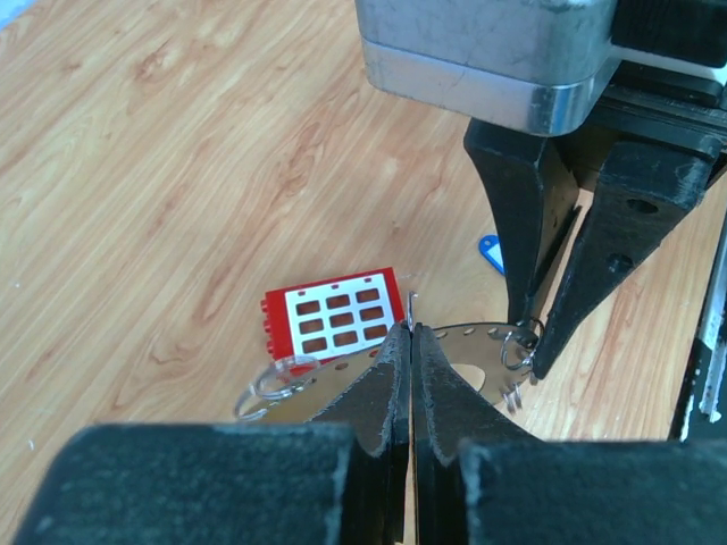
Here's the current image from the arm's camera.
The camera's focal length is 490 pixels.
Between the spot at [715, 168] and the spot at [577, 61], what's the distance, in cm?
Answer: Roughly 7.4 cm.
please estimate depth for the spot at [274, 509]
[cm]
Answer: Roughly 3.2 cm.
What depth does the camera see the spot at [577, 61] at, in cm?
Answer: Roughly 6.8 cm.
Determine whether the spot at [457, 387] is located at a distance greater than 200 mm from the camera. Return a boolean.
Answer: False
